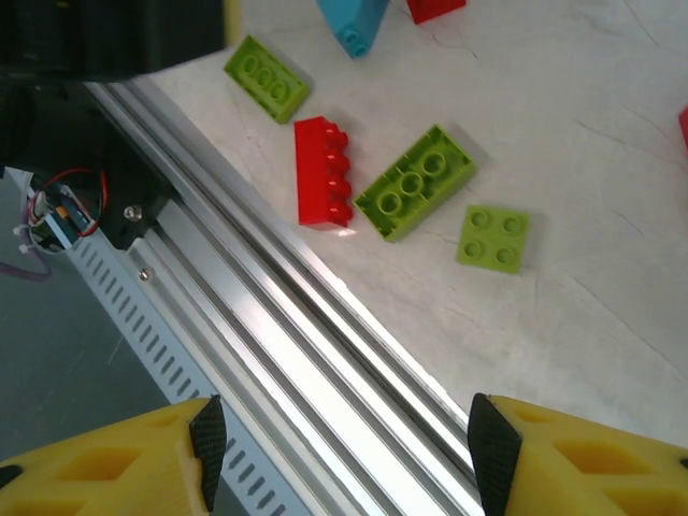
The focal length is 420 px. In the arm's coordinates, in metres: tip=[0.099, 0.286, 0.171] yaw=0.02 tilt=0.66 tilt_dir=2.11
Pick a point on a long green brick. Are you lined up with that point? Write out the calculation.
Long green brick: pixel (433, 169)
Going straight down, the gripper lands at: (445, 346)
Gap right in the image: about 0.000 m
Gap up in the image: about 0.100 m
Image right, in the arm's axes = (cos(yaw), sin(yaw)) = (cos(0.02), sin(0.02)) = (1.000, 0.020)
Image up, in the arm's axes = (-sin(yaw), cos(yaw)) = (-0.020, 1.000)
Move = gap right * image right + gap up * image up = 0.000 * (1.000, 0.020) + 0.100 * (-0.020, 1.000) = (-0.002, 0.100) m
Target = tip + move = (0.099, 0.286) + (-0.002, 0.100) = (0.097, 0.386) m
Distance to move = sqrt((-0.002)^2 + 0.100^2) = 0.100 m
Lined up (within 0.02 m)? 0.100 >= 0.02, so no
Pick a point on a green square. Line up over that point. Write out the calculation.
Green square: pixel (492, 235)
Going straight down, the gripper lands at: (445, 346)
Gap right in the image: about 0.029 m
Gap up in the image: about 0.059 m
Image right, in the arm's axes = (cos(yaw), sin(yaw)) = (cos(0.02), sin(0.02)) = (1.000, 0.020)
Image up, in the arm's axes = (-sin(yaw), cos(yaw)) = (-0.020, 1.000)
Move = gap right * image right + gap up * image up = 0.029 * (1.000, 0.020) + 0.059 * (-0.020, 1.000) = (0.028, 0.060) m
Target = tip + move = (0.099, 0.286) + (0.028, 0.060) = (0.127, 0.346) m
Distance to move = sqrt(0.028^2 + 0.060^2) = 0.066 m
Lined up before moving (within 0.02 m)? 0.066 >= 0.02, so no
